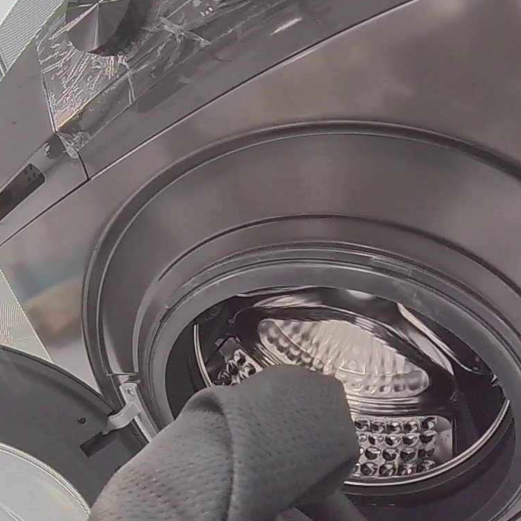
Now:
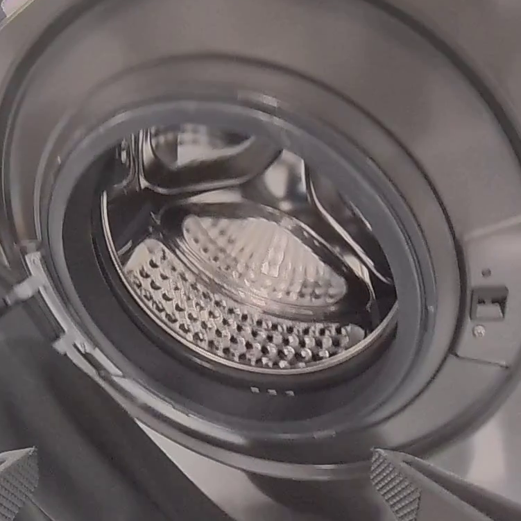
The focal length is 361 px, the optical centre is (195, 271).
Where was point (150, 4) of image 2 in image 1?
[267, 165]
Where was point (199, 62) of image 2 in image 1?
[320, 222]
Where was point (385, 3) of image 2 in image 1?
[513, 168]
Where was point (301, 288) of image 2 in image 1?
[382, 381]
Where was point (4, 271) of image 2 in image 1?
[98, 401]
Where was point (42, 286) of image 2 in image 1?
[137, 414]
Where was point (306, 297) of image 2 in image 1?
[388, 390]
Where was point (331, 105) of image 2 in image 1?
[457, 264]
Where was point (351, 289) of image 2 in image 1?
[434, 380]
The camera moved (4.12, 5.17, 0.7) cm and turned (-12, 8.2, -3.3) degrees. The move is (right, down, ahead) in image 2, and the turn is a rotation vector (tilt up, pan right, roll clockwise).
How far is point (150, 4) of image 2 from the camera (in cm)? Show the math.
Same point in image 1: (267, 165)
Lens distortion: too large to triangulate
Depth ~ 16.7 cm
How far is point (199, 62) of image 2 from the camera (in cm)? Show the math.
Same point in image 1: (320, 222)
Lens distortion: too large to triangulate
Depth ~ 18.0 cm
